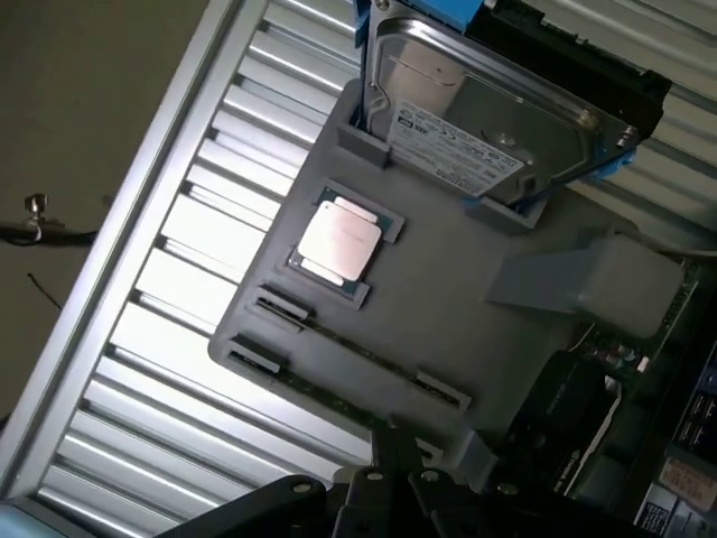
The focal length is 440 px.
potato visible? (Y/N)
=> N
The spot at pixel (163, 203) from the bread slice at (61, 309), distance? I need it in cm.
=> No bread slice in view, so I can't say.
Locate any ram and estimate the distance from the camera (cm).
=> (359, 349), 28 cm
